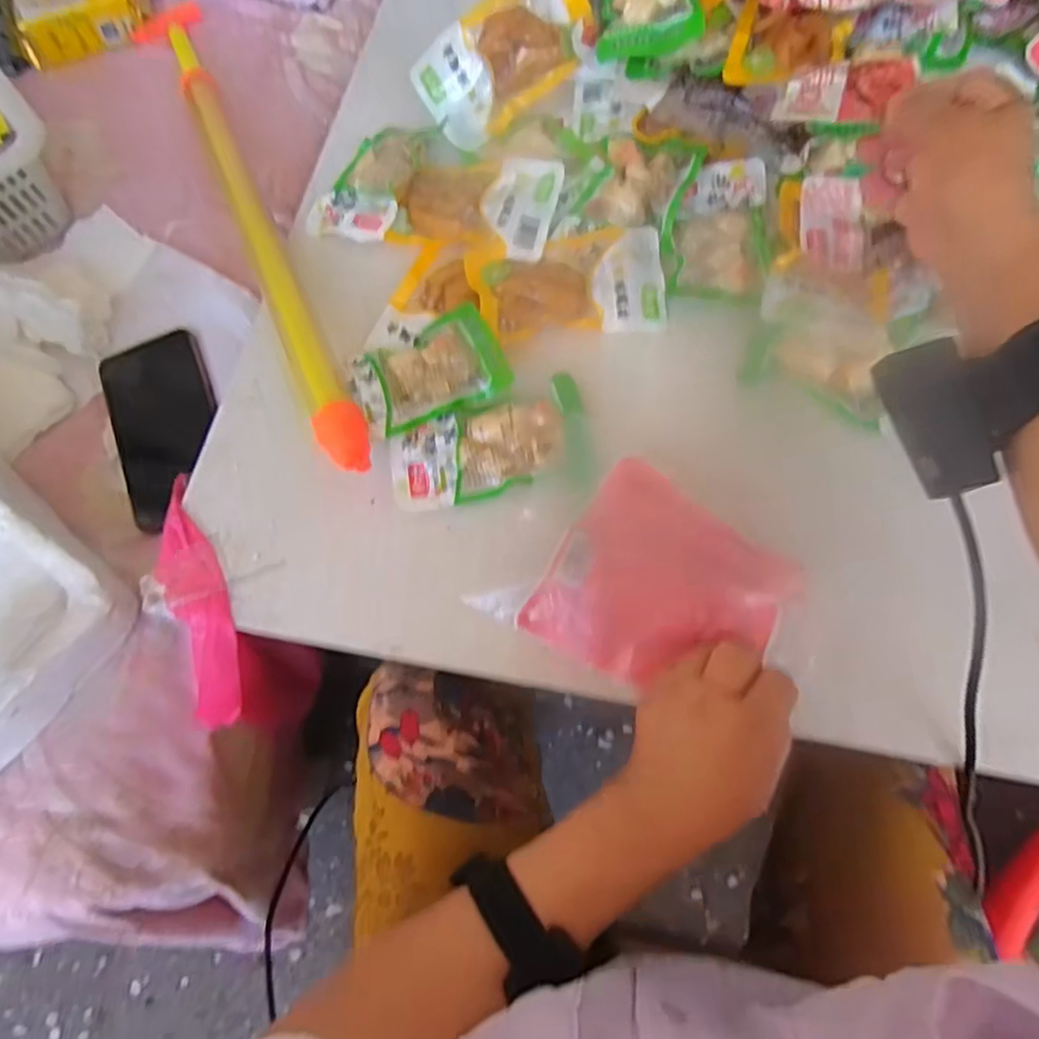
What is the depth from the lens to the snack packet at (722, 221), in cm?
47.8
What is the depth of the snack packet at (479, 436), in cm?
43.2
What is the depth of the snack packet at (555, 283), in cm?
47.7
